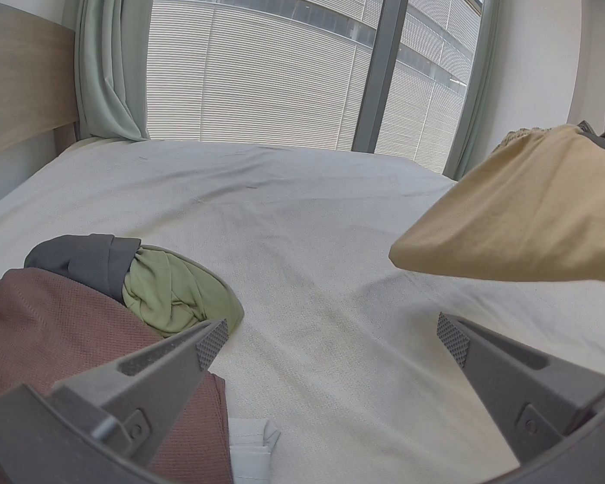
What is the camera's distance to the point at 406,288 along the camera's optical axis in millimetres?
313

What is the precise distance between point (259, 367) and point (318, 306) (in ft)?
0.331

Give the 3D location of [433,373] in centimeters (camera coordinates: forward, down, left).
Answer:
(20.4, 14.8, -13.6)

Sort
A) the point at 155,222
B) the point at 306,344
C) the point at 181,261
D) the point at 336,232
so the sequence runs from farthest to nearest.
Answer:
the point at 336,232 → the point at 155,222 → the point at 181,261 → the point at 306,344

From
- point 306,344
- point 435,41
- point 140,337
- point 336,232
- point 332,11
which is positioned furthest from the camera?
point 435,41

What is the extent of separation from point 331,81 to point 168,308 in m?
1.424

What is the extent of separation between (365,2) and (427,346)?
5.741 feet

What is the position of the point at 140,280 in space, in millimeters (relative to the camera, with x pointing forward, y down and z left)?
(208, 44, 167)

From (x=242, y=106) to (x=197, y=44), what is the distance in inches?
15.23

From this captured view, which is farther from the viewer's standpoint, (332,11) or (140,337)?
(332,11)

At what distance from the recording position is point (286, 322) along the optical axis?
250 millimetres

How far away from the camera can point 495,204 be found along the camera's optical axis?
0.170m

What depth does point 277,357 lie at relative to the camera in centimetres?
21.5

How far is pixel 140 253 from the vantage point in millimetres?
241

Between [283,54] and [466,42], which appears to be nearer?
[283,54]

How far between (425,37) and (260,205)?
70.44 inches

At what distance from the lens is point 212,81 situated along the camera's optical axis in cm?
89.2

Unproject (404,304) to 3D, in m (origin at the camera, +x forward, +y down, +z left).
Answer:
(0.289, 0.089, -0.137)

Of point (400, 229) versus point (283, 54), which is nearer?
point (400, 229)

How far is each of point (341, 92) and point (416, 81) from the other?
2.085 ft

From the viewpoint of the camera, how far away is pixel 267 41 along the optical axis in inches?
34.49

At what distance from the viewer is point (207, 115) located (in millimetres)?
977

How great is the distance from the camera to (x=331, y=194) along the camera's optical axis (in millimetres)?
590
